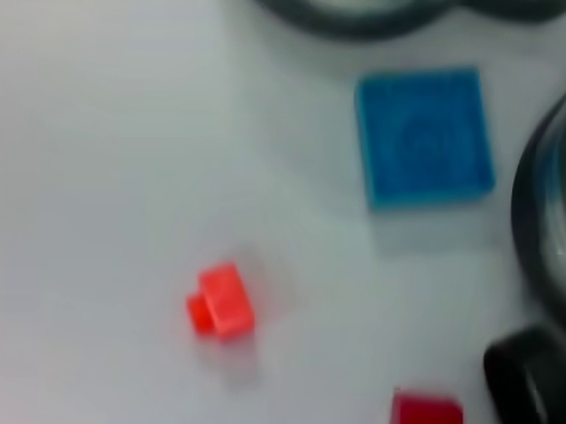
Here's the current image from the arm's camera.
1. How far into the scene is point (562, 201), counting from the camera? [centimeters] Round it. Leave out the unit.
18
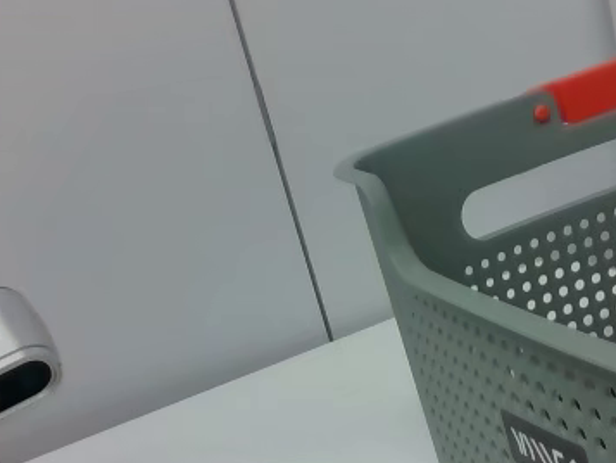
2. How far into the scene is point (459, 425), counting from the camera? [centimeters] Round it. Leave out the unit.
45
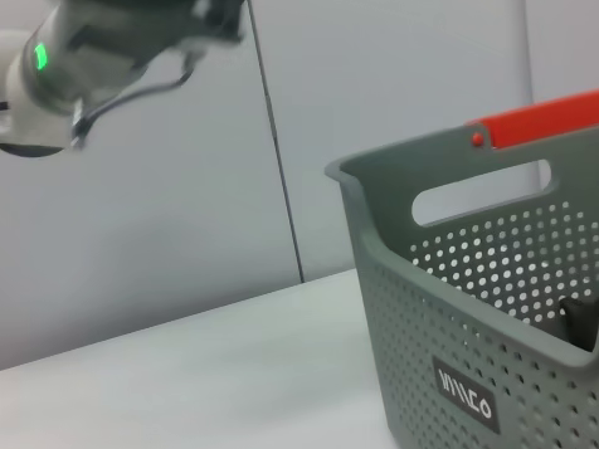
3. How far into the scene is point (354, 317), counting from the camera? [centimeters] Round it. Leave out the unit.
76
